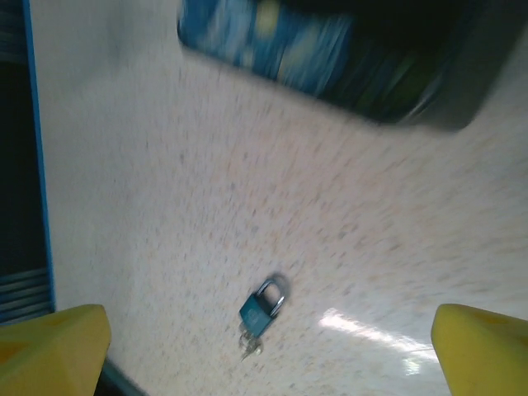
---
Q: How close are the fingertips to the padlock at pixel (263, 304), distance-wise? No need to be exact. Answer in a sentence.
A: It measures 15 centimetres.
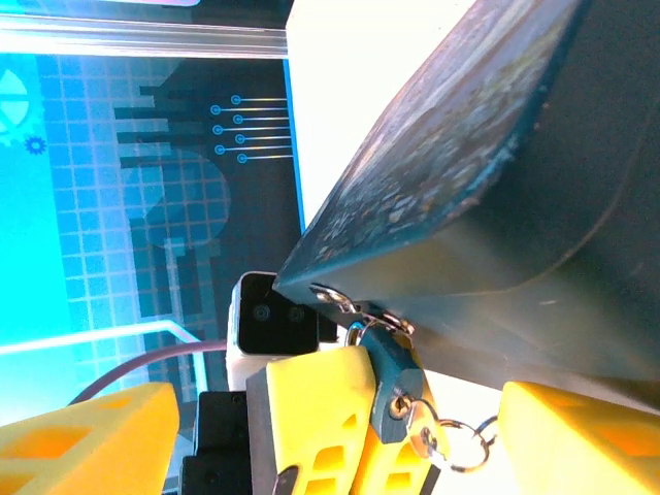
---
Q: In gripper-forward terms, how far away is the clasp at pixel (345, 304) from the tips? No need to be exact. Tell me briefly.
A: 4 centimetres.
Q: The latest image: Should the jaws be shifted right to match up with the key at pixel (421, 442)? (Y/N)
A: Y
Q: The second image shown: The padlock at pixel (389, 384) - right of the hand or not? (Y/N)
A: Y
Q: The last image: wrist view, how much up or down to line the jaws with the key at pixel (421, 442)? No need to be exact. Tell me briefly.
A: Target offset 3 centimetres down.
